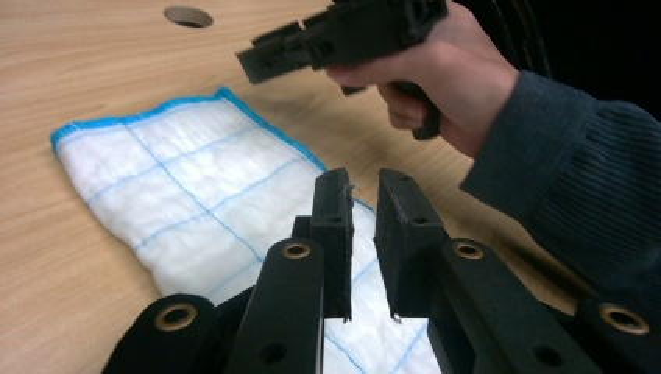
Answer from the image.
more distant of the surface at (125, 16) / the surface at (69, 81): The surface at (125, 16)
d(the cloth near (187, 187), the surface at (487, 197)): 19 cm
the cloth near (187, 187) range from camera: 21 cm
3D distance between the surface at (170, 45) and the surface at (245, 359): 35 cm
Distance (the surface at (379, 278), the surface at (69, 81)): 27 cm
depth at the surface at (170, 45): 32 cm
